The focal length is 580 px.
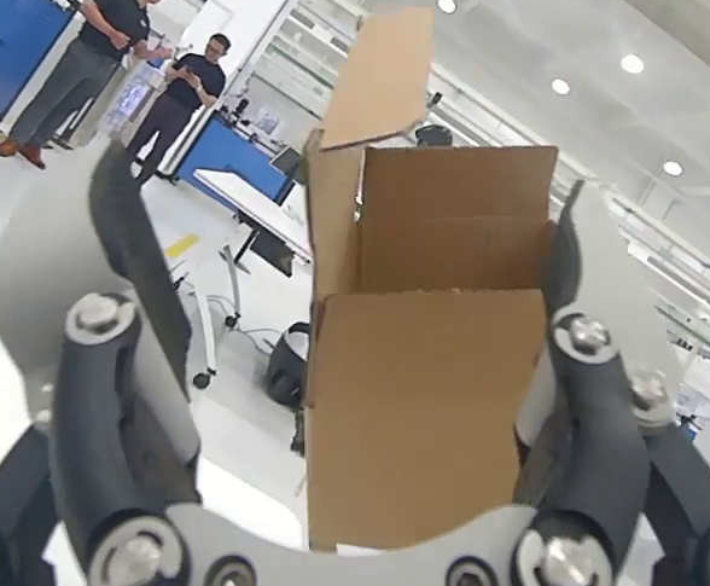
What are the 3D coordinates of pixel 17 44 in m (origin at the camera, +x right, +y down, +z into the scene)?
(-2.121, -1.526, 3.321)

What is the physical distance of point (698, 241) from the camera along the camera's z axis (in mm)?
5591

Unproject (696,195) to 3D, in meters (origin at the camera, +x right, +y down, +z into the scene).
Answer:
(3.290, -0.921, 5.456)

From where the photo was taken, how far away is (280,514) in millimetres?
702

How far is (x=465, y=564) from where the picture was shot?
0.226 ft

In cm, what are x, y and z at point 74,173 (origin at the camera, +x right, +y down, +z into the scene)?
(-4.7, -2.0, 9.4)

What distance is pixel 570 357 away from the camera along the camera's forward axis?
8.5 cm

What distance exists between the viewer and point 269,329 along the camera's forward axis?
12.032 feet

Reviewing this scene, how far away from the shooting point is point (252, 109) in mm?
5386

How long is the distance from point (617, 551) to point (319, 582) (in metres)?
0.03

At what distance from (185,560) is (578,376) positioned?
55 mm

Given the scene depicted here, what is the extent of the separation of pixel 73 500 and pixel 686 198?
6.39 meters

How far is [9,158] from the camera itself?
11.415 ft

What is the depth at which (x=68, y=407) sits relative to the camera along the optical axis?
7.5 centimetres

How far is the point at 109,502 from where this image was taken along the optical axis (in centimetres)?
7.0
